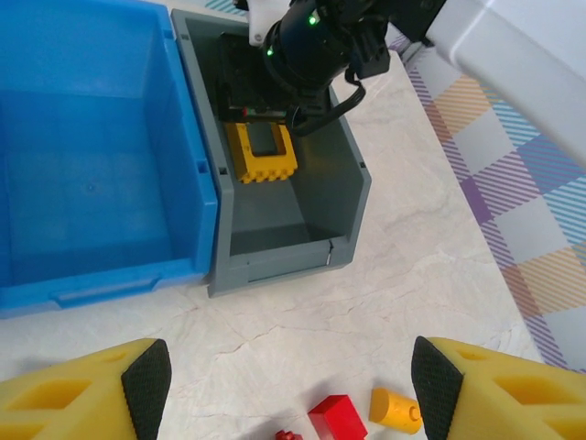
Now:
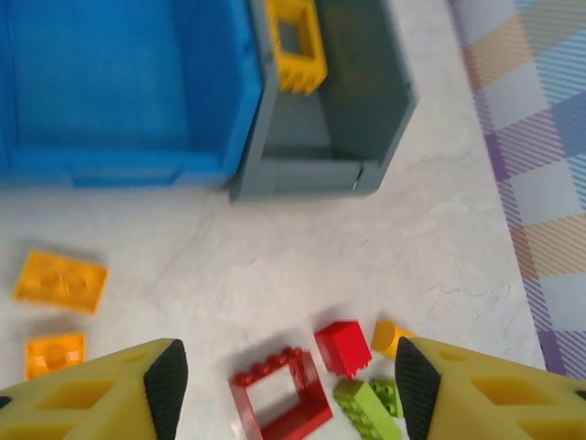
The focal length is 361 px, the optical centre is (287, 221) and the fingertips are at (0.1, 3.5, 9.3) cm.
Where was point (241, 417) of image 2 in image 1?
out of view
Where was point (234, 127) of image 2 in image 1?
[200, 236]
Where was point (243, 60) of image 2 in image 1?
[198, 178]
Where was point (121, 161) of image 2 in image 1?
[101, 281]
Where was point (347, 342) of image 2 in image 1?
[340, 418]
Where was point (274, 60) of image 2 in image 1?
[230, 172]
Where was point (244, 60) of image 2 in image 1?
[199, 178]
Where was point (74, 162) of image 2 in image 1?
[58, 289]
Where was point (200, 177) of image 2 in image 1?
[178, 279]
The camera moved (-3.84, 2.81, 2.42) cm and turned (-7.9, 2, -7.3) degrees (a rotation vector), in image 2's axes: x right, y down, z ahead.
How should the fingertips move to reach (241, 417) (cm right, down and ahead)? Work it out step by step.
Match in image 1: out of view, so can't triangulate
Depth by eye ~ 28.2 cm
Right of the camera ~ -3.7 cm
Down from the camera ~ 15.5 cm
Offset = (right, down, depth) - fingertips = (-3.7, 15.5, 28.2) - (0.1, 3.5, 9.3) = (-3.8, 12.0, 18.9) cm
Between the fingers? no
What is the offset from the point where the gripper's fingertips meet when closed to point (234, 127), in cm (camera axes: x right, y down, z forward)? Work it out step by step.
Match in image 1: (200, 236)
Lens distortion: small
Corrected for the turn = (200, 236) rotated by (7.9, -2, 7.3) degrees = (188, 174)
Shift in y = 174 - 127 = 47 px
Pixels from centre = 174 - 221 = -47 px
Depth = (focal length * move down - pixels from centre * move ahead) / shift = (361 * 2.81 - (-47) * 2.42) / 47 = (1014.41 - (-113.74)) / 47 = 1128.15 / 47 = 24.0 cm
Right of the camera = (x - centre x) * depth / focal length = (234 - 287) * 24.0 / 361 = -3.5 cm
Down from the camera = (y - centre y) * depth / focal length = (127 - 221) * 24.0 / 361 = -6.2 cm
Offset = (right, down, depth) - fingertips = (-3.5, -6.2, 24.0) - (0.1, 3.5, 9.3) = (-3.6, -9.7, 14.7) cm
Between the fingers? no
